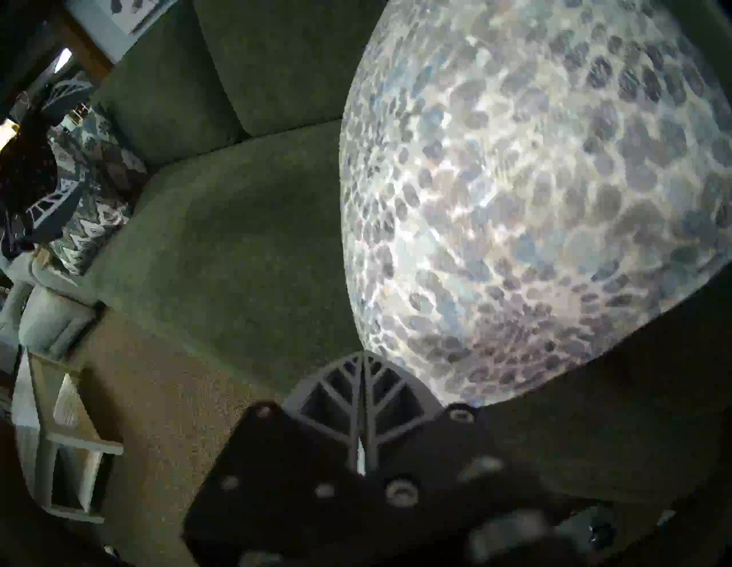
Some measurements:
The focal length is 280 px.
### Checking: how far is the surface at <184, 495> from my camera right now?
~0.884 m

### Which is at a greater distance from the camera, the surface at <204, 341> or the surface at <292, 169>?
the surface at <292, 169>

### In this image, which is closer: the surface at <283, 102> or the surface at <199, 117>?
the surface at <283, 102>

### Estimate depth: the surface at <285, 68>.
~0.551 m

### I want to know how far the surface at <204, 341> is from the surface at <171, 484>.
~0.991 m

